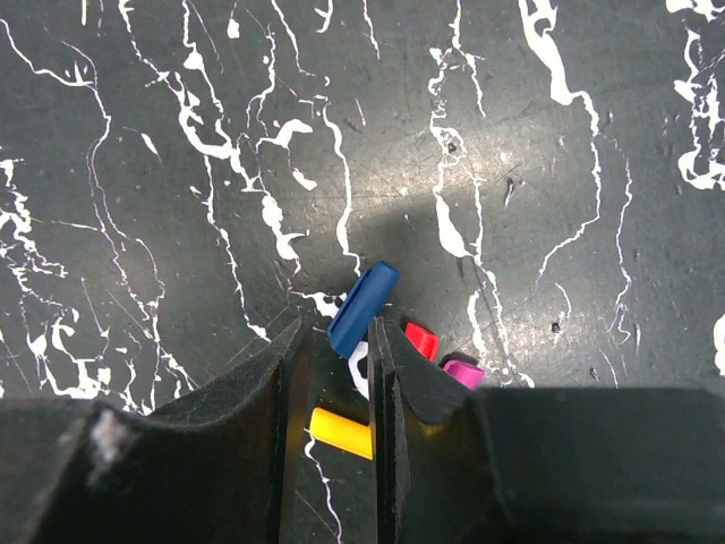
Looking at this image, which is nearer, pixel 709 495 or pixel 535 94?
pixel 709 495

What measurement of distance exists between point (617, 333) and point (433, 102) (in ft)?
0.401

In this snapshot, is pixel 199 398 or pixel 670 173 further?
pixel 670 173

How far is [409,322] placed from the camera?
189mm

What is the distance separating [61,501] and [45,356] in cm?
21.9

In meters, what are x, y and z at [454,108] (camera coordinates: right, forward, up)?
(0.037, 0.179, 0.068)

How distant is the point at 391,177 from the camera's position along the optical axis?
184mm

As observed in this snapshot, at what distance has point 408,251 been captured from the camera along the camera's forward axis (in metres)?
0.187

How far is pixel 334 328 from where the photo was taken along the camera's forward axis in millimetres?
187

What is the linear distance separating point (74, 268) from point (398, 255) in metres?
0.145

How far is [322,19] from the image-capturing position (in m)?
0.179

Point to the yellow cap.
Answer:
(340, 432)

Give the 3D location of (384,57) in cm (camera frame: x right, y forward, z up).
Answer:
(0.9, 17.8, 8.8)

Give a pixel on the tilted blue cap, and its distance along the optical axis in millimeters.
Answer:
(364,307), 182 millimeters

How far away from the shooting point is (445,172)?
18.2 cm

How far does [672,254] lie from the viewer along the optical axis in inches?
7.05

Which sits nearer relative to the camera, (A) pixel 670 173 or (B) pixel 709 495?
(B) pixel 709 495

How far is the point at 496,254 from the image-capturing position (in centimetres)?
18.4

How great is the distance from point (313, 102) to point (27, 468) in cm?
17.5
